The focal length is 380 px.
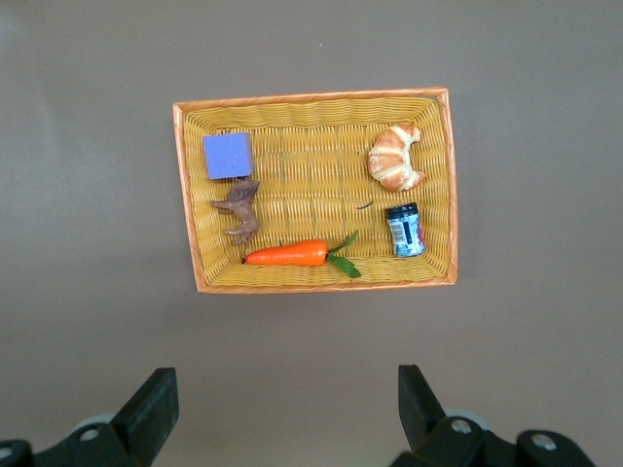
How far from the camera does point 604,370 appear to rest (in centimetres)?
61.8

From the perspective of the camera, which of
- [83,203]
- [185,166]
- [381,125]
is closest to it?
[185,166]

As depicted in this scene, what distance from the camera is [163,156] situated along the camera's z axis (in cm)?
59.9

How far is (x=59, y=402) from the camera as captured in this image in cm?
66.0

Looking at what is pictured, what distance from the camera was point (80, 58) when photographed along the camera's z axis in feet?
1.917

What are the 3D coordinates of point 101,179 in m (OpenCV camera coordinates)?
(-0.344, -0.090, 0.608)

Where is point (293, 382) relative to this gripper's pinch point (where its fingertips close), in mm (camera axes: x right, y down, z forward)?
(-24, 192, 476)

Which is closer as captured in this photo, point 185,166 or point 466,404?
point 185,166

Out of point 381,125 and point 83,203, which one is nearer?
point 381,125

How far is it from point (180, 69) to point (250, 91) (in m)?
0.115

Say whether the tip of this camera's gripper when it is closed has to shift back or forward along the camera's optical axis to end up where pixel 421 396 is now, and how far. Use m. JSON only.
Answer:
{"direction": "back", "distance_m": 0.041}

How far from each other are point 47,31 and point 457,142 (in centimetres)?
65.9

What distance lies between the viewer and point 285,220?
1.987ft

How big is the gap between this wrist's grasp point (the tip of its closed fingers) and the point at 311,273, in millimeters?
415

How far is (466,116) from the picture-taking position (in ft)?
1.883

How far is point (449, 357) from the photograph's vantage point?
0.625 m

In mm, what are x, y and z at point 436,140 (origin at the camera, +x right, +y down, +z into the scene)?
(177, -136, 541)

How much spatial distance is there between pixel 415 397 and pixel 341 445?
0.614m

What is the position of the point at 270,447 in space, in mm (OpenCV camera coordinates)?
(-77, 373, 657)

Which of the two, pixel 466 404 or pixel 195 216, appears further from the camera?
pixel 466 404

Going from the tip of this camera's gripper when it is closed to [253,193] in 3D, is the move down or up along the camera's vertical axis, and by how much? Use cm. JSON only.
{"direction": "up", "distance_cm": 12.4}

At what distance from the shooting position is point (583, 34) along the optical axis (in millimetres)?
553

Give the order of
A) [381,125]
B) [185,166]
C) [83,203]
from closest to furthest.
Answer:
[185,166], [381,125], [83,203]

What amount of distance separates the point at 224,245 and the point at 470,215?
1.295 ft

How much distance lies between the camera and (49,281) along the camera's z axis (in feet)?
2.075

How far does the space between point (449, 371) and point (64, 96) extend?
2.520ft

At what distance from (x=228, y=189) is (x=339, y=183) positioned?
6.88 inches
